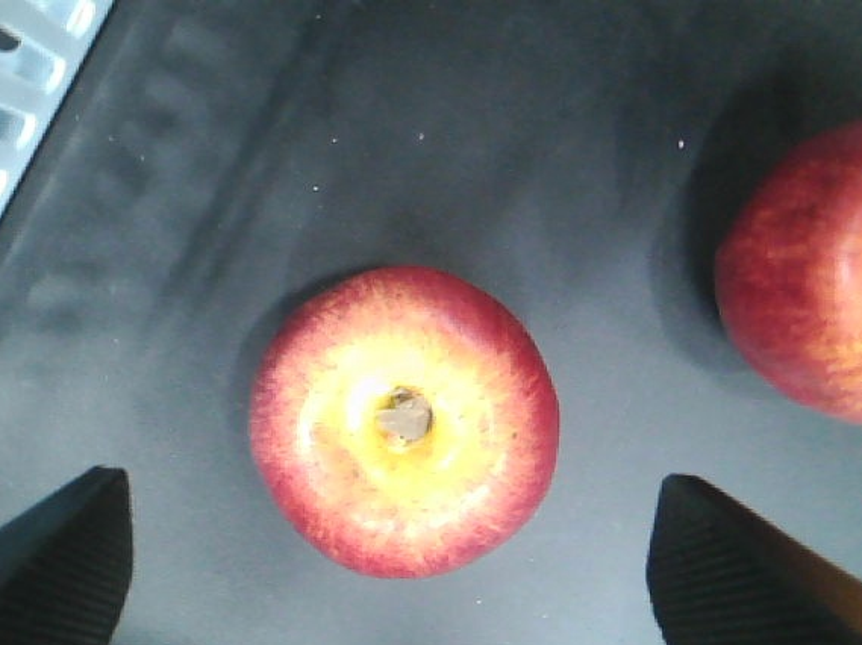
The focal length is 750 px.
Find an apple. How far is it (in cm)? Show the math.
Pixel: (405, 412)
Edges: (336, 286), (473, 560)
Size in the image = sqrt((473 - 336)^2 + (560 - 286)^2) = 306 px
Real size: about 7.5 cm
Distance from the camera = focal length * real size / size in the image = 750 * 7.5 / 306 = 18.4 cm
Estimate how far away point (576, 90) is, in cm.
23.6
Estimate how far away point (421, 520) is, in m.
0.17
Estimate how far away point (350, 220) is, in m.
0.23
